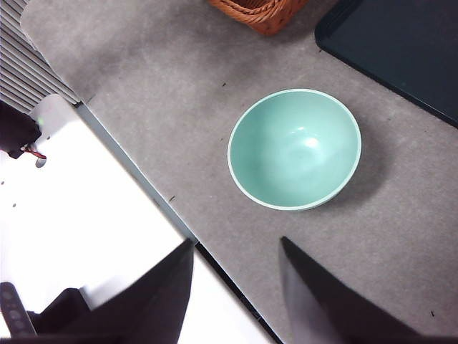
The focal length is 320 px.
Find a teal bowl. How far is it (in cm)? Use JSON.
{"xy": [295, 148], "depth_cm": 34.7}
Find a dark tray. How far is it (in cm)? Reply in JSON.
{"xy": [401, 43], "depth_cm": 34.9}
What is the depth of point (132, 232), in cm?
37.8
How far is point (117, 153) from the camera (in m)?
0.435
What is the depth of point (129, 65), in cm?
47.9
